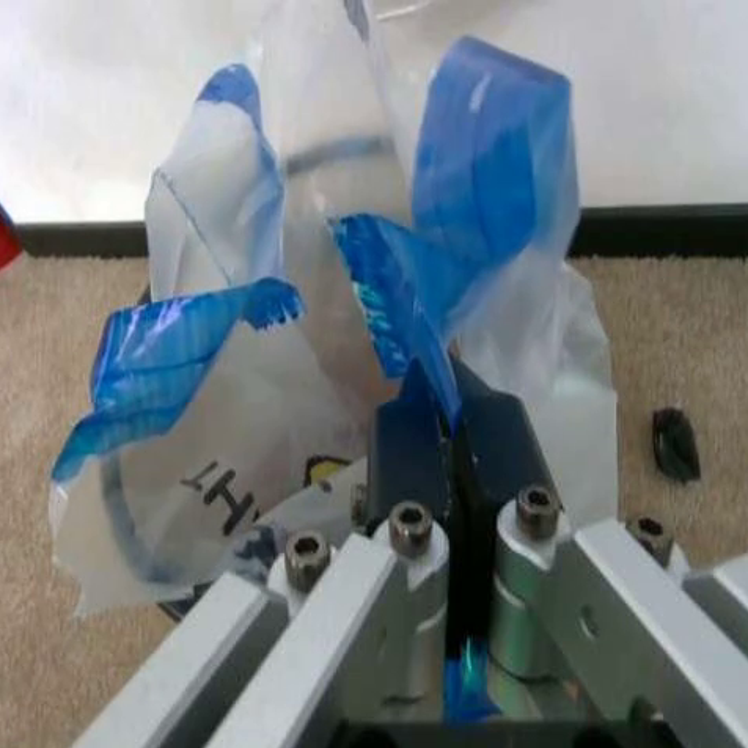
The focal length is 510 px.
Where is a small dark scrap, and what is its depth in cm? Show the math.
Position in the image: (674, 443)
Edge pixels: (655, 448), (695, 441)
Apparent size = √((695 − 655)² + (448 − 441)²) = 41 px
True size ≈ 3.3 cm
Distance = focal length × true size / apparent size = 510 × 3.3 / 41 = 41.0 cm
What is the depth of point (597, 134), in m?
0.48
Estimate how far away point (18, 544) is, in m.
0.56
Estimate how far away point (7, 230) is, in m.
0.82
